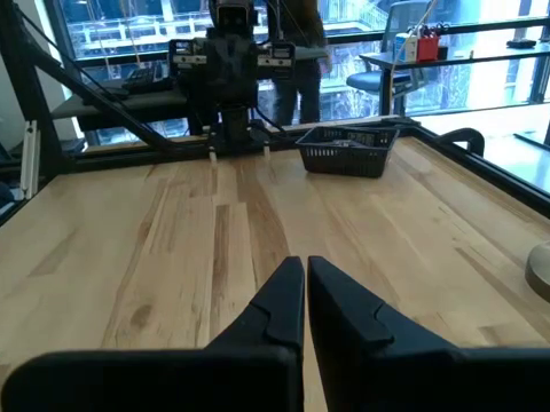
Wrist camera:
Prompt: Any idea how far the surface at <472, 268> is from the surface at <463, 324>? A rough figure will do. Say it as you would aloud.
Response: Eighty-seven millimetres

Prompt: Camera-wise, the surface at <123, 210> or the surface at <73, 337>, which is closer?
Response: The surface at <73, 337>

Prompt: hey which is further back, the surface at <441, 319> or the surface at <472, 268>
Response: The surface at <472, 268>

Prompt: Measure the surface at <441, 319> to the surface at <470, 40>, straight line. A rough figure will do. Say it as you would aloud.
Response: Three thousand eight hundred twenty-two millimetres

